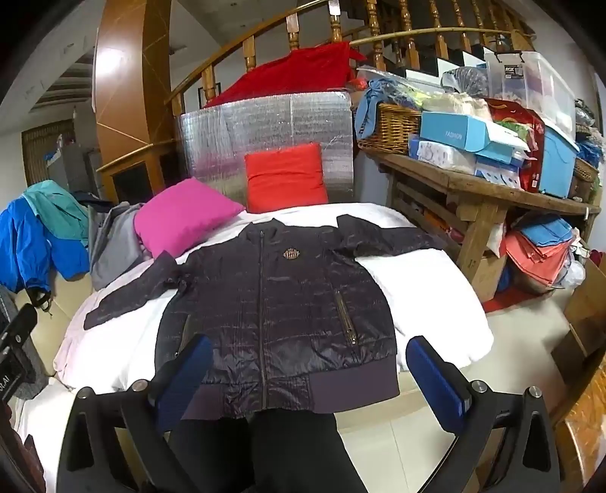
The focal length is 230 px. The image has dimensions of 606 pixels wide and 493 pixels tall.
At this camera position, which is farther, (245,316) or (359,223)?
(359,223)

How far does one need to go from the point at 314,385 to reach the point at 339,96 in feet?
4.19

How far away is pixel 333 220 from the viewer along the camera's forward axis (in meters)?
0.89

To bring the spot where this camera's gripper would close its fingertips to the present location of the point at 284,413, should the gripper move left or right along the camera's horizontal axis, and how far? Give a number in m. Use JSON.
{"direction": "left", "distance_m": 0.038}

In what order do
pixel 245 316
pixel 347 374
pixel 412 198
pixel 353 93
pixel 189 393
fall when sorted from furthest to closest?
pixel 412 198
pixel 353 93
pixel 245 316
pixel 347 374
pixel 189 393

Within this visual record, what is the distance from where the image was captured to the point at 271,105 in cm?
101.6

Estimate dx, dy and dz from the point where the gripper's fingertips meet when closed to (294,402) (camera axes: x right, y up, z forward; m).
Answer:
(-0.022, -0.183, 0.204)

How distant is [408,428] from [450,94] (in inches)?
46.97

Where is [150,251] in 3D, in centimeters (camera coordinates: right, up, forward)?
(-58.4, 5.9, 72.8)

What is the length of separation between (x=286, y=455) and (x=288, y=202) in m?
1.01

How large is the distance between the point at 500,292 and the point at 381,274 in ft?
3.35

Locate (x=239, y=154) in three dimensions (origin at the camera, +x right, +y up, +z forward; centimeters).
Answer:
(-38.4, 63.9, 117.1)

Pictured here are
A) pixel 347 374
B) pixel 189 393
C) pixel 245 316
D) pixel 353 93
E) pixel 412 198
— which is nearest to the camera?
pixel 189 393

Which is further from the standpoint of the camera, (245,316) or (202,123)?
(202,123)

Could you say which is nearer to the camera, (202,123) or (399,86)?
(399,86)

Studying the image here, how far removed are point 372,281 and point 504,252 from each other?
790 millimetres

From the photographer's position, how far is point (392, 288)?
54.7cm

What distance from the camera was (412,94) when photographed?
2.142 ft

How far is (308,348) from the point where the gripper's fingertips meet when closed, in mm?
288

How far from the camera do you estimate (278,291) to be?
0.53 metres

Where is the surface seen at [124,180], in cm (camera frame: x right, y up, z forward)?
(-102.9, 48.8, 94.4)

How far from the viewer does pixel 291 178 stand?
1114 mm

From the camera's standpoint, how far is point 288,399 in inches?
13.23

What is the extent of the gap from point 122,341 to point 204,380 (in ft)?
1.01

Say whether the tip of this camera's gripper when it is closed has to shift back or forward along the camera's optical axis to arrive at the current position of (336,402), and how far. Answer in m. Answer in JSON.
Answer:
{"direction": "forward", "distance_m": 0.206}

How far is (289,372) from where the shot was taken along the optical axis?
370 millimetres

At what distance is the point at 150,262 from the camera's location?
764 millimetres
